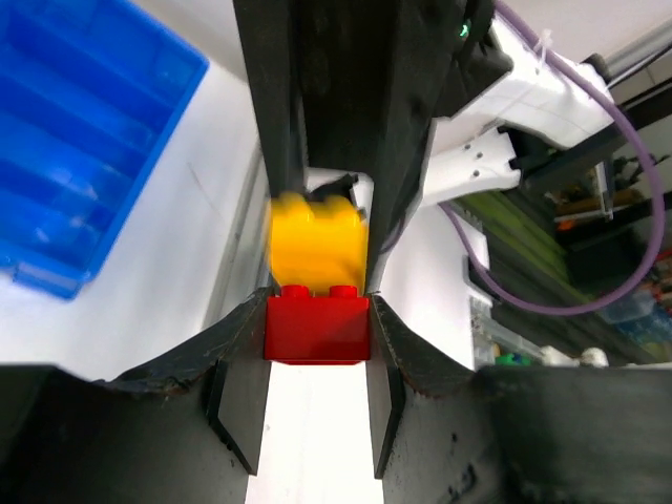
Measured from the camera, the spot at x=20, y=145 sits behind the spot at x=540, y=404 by forty centimetres.
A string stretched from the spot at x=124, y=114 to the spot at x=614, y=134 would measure fifty-six centimetres.
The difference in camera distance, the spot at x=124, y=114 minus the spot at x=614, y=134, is thirteen centimetres.
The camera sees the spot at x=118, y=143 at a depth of forty-five centimetres.
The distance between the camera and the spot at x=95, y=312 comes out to forty-three centimetres.
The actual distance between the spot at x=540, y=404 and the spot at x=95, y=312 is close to forty-eight centimetres.
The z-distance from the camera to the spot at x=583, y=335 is three hundred thirty-two centimetres.
